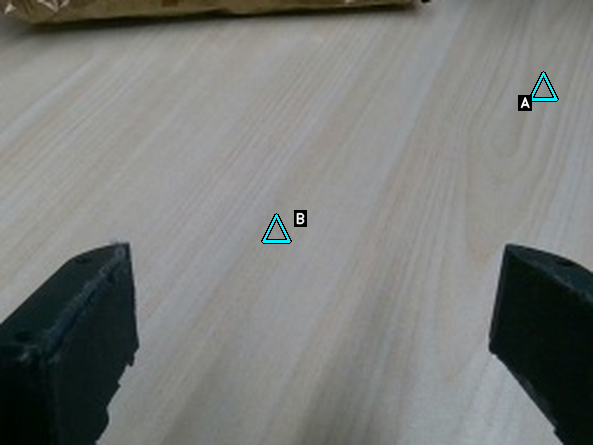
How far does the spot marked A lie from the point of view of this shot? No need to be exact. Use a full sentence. Relative to the camera, the spot marked A sits at a depth of 9 in.
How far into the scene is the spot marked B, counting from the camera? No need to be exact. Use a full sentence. The spot marked B is at a depth of 6 in.
